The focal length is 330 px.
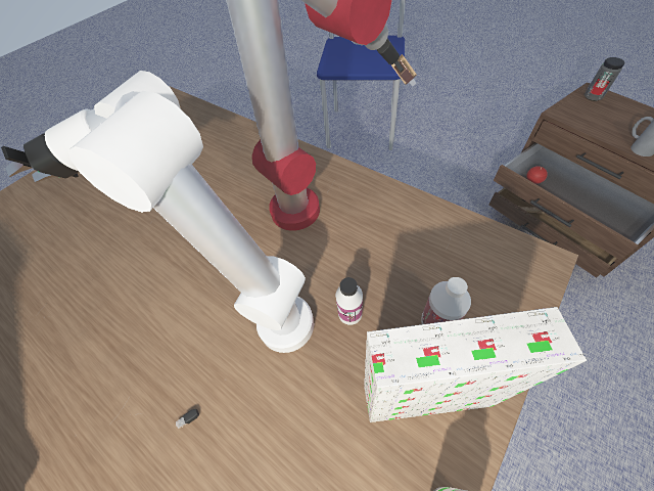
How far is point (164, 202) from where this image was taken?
34.7cm

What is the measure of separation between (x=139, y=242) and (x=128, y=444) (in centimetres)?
44.5

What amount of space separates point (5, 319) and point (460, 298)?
0.941m

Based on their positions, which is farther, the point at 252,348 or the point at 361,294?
the point at 252,348

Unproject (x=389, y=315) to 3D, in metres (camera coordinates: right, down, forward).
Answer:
(0.125, 0.139, 0.647)

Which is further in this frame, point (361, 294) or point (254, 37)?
point (361, 294)

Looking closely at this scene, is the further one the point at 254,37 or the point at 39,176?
the point at 39,176

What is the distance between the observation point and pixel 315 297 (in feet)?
2.243

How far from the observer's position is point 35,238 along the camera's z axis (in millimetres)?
844

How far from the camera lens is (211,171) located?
36.89 inches

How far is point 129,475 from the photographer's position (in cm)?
53.0

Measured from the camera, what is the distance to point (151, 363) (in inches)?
24.88

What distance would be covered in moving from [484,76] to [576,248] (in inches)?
63.92

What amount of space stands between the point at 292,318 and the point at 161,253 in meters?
0.410

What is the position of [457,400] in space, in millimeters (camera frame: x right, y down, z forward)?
(177, 211, 443)

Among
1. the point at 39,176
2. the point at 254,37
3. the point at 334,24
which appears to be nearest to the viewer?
the point at 254,37

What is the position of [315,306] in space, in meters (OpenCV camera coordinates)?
(-0.024, 0.125, 0.672)

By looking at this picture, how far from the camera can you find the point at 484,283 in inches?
26.35

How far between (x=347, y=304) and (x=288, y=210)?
11.64 inches

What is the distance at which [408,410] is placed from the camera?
1.558ft

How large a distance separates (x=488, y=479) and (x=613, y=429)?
0.966m

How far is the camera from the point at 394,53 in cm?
64.6

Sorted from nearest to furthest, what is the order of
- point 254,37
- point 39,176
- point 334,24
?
point 254,37 → point 334,24 → point 39,176
